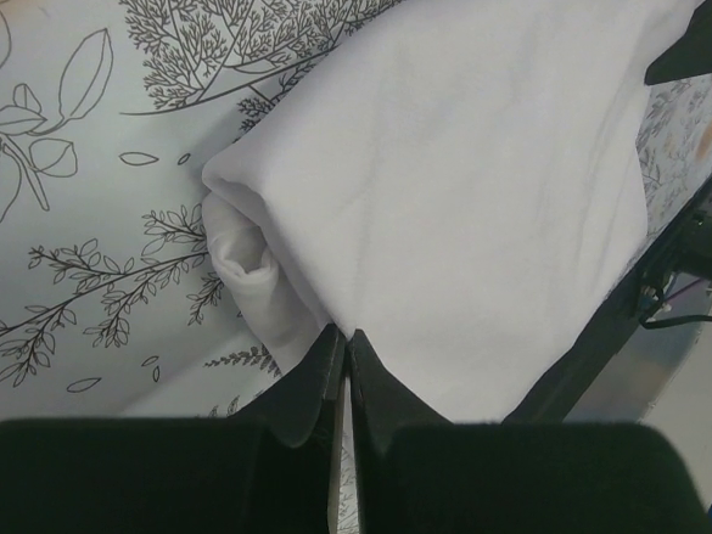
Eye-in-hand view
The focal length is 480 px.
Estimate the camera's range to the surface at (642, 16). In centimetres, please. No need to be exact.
20cm

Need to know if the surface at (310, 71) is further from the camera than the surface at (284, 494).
yes

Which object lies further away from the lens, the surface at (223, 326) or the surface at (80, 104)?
the surface at (223, 326)

